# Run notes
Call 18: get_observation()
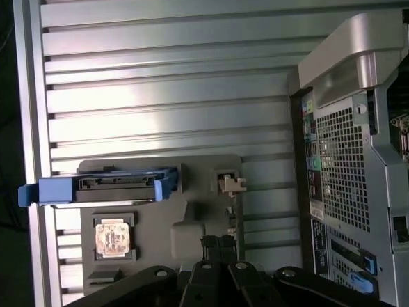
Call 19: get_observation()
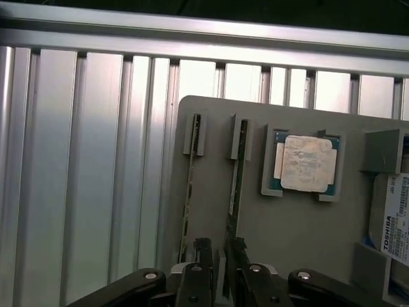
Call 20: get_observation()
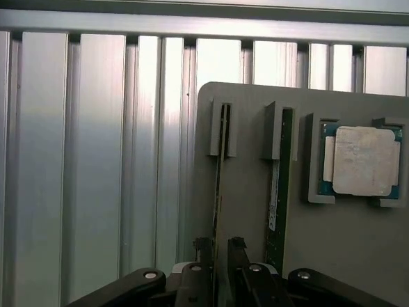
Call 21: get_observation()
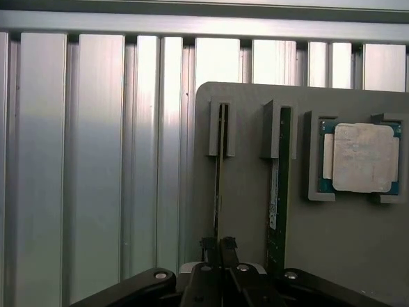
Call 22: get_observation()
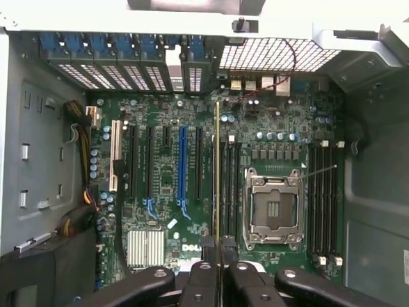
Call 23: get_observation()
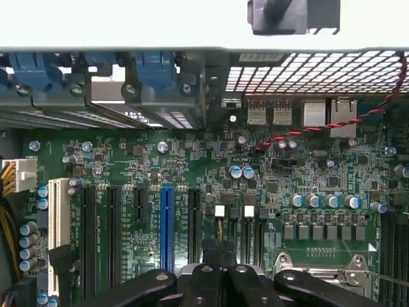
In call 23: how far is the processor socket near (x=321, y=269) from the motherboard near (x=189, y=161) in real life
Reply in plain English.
Looks like 12.7 cm.
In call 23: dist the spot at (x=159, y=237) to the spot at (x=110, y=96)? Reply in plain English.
Somewhere around 13.7 cm.
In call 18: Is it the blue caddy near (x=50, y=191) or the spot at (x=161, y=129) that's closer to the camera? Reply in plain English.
That would be the blue caddy near (x=50, y=191).
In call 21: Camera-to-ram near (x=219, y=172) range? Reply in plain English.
Looks like 16.8 cm.
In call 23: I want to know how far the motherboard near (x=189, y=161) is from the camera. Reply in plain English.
20.8 cm from the camera.
